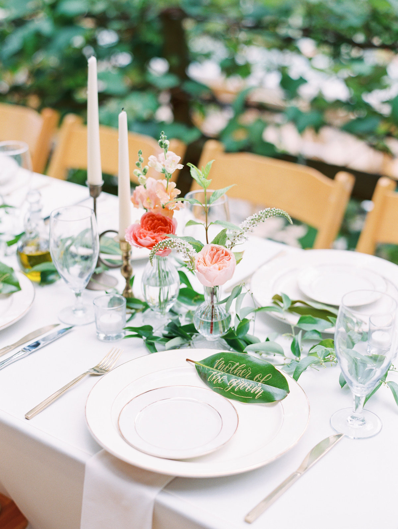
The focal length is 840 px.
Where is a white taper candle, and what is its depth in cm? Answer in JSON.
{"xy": [123, 177], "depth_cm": 130.3}
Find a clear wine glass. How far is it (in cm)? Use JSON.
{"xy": [75, 255], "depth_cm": 132.6}
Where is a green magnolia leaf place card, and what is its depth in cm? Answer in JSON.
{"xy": [242, 377], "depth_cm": 117.1}
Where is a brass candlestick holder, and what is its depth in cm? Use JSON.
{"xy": [101, 276], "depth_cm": 148.0}
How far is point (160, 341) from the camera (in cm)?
128.0
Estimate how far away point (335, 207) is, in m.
1.827
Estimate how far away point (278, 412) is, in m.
1.117
